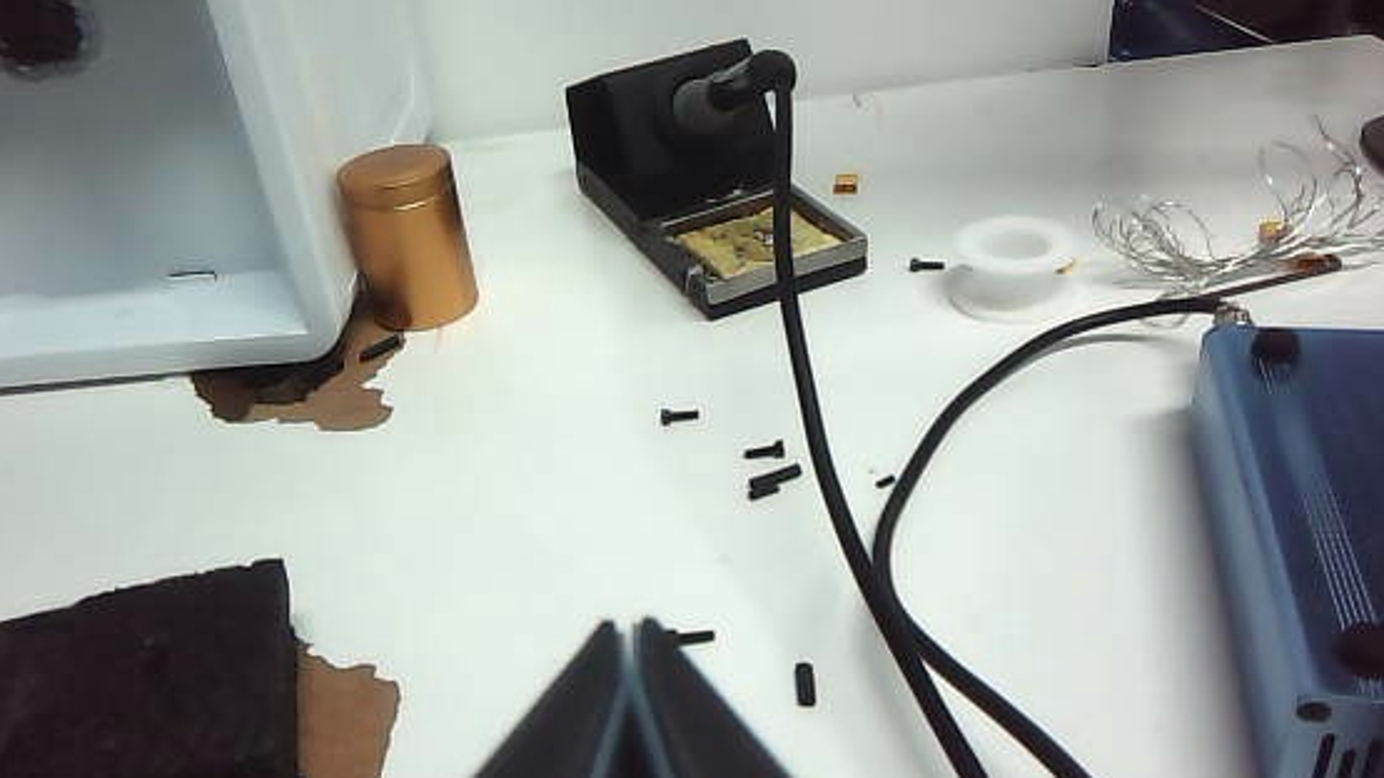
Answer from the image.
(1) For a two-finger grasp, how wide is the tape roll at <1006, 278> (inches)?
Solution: 1.4
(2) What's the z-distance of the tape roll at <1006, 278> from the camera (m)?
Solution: 0.417
